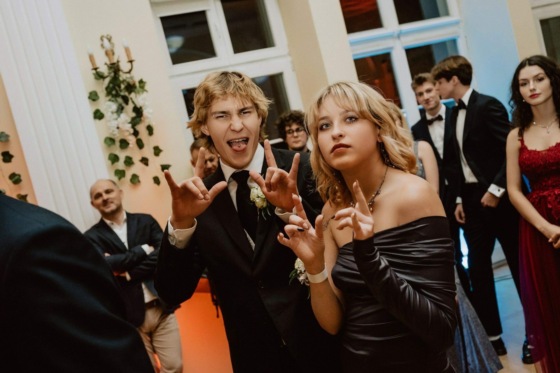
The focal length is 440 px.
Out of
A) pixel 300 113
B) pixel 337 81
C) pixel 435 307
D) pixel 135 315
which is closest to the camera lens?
pixel 435 307

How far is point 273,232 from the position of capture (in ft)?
5.22

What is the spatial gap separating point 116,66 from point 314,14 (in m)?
1.78

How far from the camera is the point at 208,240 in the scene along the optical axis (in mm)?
1620

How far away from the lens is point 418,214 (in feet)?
4.31

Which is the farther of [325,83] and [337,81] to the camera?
[325,83]

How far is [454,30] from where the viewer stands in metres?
4.86

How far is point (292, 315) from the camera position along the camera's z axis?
1.55m

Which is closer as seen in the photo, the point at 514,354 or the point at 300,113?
the point at 514,354

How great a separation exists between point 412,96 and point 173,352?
3412mm

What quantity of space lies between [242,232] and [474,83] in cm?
418

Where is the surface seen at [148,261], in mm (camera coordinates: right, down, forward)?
(-934, 530, 3137)

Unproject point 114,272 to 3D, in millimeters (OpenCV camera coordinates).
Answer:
(-1169, 612, 3129)

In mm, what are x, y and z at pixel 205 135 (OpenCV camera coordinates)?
(-312, -214, 1860)

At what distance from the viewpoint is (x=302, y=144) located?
11.9 ft

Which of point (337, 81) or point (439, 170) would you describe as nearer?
point (337, 81)

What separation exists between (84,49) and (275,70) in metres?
1.76

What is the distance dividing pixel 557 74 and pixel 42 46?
355 cm

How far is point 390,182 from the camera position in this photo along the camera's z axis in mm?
1419

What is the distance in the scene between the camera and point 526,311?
2.59 m

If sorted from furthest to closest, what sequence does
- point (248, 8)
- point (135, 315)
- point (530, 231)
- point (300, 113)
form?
point (248, 8), point (300, 113), point (135, 315), point (530, 231)

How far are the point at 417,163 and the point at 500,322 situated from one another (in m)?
1.31

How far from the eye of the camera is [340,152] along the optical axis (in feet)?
4.54
